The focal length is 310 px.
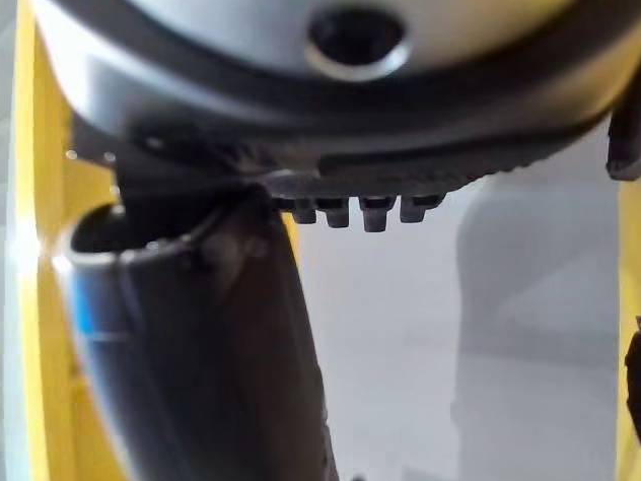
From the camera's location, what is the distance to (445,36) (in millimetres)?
37

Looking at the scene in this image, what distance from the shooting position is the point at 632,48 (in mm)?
39

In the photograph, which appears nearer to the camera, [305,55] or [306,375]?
[305,55]

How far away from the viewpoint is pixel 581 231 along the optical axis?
0.17 metres

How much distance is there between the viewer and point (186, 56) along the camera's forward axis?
0.04 meters

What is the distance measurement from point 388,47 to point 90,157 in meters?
0.05

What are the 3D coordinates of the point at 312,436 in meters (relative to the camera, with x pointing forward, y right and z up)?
(0.070, -0.002, -0.045)

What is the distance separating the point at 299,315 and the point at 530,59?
0.190 feet

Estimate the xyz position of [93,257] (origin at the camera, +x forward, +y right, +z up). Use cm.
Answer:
(4.4, -3.2, -0.2)

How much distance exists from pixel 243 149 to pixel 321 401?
61 millimetres

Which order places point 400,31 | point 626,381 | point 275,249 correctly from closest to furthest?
point 400,31 → point 275,249 → point 626,381

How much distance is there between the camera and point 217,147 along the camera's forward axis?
0.176ft

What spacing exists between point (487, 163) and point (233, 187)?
0.05 m

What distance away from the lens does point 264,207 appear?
6.4 cm

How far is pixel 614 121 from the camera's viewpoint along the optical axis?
3.49 inches

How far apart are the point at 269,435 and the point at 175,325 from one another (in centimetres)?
2.9

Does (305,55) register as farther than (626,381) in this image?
No

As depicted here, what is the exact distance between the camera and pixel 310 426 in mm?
69

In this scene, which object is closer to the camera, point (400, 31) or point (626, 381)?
point (400, 31)

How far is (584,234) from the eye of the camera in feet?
0.55

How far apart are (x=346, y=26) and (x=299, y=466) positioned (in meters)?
0.08

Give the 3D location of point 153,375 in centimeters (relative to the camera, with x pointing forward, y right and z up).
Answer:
(4.8, -2.6, -2.1)

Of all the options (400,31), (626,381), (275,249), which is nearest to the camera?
(400,31)
